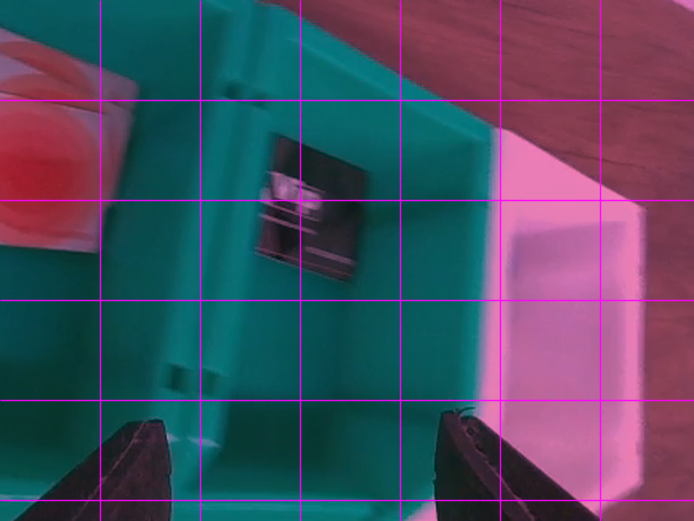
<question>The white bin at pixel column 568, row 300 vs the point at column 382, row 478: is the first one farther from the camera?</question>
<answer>yes</answer>
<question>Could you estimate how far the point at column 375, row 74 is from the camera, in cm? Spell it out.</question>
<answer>twenty-three centimetres</answer>
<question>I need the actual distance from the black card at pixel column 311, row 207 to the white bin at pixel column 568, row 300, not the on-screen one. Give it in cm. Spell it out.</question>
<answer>sixteen centimetres</answer>
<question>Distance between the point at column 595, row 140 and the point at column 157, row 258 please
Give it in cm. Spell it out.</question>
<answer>thirty-nine centimetres</answer>
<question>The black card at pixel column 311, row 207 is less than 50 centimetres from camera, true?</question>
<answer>yes</answer>
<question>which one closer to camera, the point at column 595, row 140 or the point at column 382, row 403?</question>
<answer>the point at column 382, row 403</answer>
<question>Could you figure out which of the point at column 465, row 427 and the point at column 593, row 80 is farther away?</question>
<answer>the point at column 593, row 80</answer>
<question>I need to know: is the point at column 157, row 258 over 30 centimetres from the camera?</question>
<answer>no</answer>
